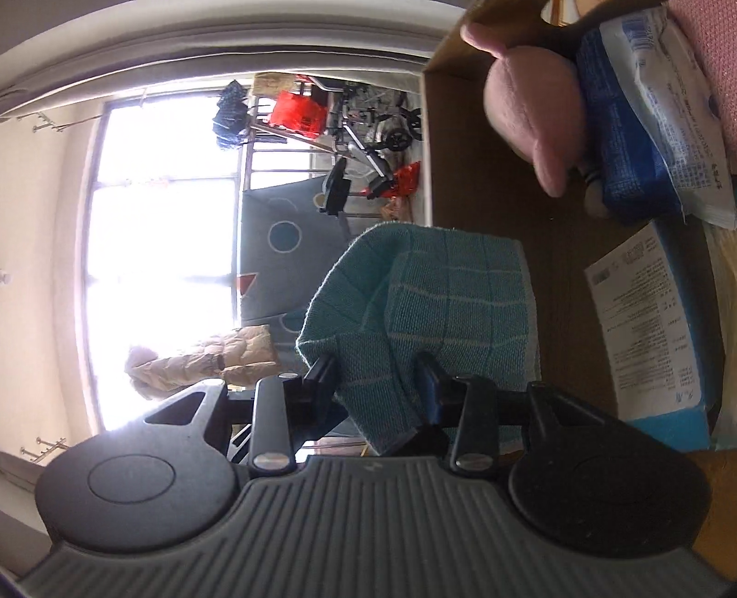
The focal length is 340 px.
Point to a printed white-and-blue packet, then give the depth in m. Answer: [645, 331], 0.160 m
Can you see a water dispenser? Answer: nope
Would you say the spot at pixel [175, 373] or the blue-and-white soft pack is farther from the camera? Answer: the spot at pixel [175, 373]
